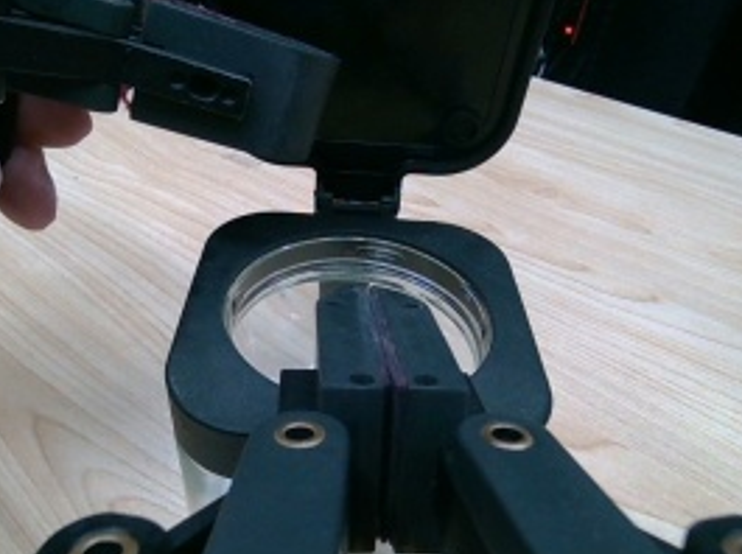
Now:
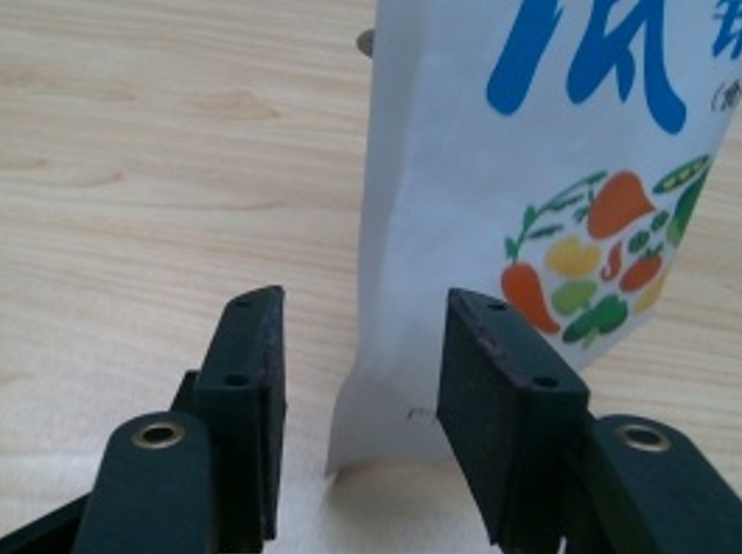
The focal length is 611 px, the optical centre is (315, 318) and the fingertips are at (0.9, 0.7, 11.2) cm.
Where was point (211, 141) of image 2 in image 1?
[734, 290]
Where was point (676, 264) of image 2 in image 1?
out of view
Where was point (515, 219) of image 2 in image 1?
out of view
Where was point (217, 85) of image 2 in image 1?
[725, 239]
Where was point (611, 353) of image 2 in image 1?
out of view
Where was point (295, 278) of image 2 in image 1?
out of view
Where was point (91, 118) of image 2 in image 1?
[616, 241]
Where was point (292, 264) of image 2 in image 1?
out of view
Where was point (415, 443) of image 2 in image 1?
out of view
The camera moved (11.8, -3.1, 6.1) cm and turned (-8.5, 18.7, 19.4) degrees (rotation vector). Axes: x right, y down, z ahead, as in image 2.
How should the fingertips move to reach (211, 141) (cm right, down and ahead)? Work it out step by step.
Match in image 1: (734, 290)
Lens distortion: small
Corrected for the turn = (734, 290) rotated by (8.5, -18.7, -19.4) degrees = (456, 117)
Shift in x = 456 − 211 = 245 px
Pixels from centre = 456 − 315 = 141 px
Depth = (focal length × move right − pixels from centre × move ahead) / shift = (611 × 11.8 − 141 × 6.1) / 245 = (7209.8 − 860.1) / 245 = 6349.7 / 245 = 25.9 cm
Right of the camera = (x − centre x) × depth / focal length = (211 − 315) × 25.9 / 611 = -4.4 cm
Down from the camera = (y − centre y) × depth / focal length = (141 − 318) × 25.9 / 611 = -7.5 cm
From the fingertips = (right, down, depth) − fingertips = (-4.4, -7.5, 25.9) − (0.9, 0.7, 11.2) = (-5.3, -8.2, 14.7) cm
Between the fingers? no
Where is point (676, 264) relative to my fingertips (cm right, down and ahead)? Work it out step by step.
Match in image 1: out of view, so can't triangulate
Depth ≈ 21.3 cm
Right of the camera = (x − centre x) × depth / focal length = (676 − 315) × 21.3 / 611 = 12.6 cm
Down from the camera = (y − centre y) × depth / focal length = (264 − 318) × 21.3 / 611 = -1.9 cm
From the fingertips = (right, down, depth) − fingertips = (12.6, -1.9, 21.3) − (0.9, 0.7, 11.2) = (11.7, -2.6, 10.1) cm
Between the fingers? no
